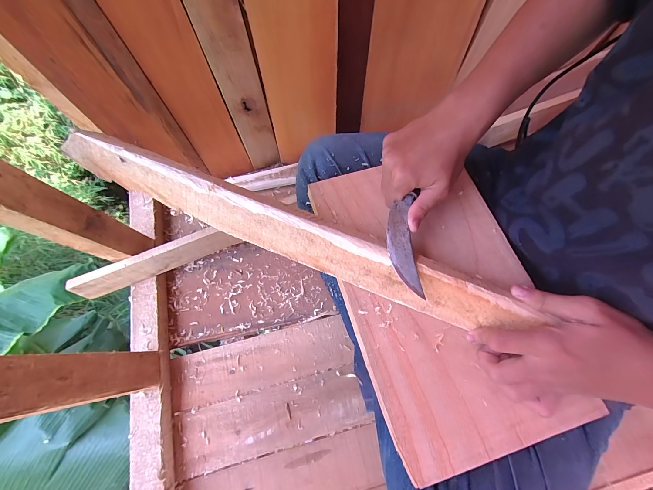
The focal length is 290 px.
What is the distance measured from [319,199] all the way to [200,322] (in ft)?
1.123

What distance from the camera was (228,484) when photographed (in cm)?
44.0

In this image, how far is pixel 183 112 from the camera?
455mm

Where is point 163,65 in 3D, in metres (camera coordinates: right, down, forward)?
(-0.213, -0.234, 0.376)

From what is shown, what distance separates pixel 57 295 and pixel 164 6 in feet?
4.472

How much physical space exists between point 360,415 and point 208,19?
1.956ft

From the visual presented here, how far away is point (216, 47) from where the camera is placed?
0.375m

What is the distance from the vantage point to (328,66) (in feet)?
1.466

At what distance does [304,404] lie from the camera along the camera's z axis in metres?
0.475

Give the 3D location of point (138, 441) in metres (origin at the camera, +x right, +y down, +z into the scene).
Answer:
(-0.280, 0.292, 0.428)

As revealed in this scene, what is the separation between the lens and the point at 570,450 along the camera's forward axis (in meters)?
0.290

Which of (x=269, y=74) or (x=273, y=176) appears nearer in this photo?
(x=269, y=74)

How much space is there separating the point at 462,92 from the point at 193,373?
56.0 cm

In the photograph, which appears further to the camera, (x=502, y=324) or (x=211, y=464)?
(x=211, y=464)

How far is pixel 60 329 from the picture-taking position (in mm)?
1703

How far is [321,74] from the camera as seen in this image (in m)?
0.456

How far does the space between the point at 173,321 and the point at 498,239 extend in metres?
0.533

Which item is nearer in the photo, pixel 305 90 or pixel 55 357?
pixel 55 357

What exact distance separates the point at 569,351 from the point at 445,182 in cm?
17.6

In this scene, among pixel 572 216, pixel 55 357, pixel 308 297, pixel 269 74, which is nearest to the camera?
pixel 572 216

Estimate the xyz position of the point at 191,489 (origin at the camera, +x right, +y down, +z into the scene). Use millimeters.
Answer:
(-206, 371, 438)

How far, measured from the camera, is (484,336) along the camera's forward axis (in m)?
0.266

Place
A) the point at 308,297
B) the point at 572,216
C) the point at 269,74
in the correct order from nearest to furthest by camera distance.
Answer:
the point at 572,216, the point at 269,74, the point at 308,297
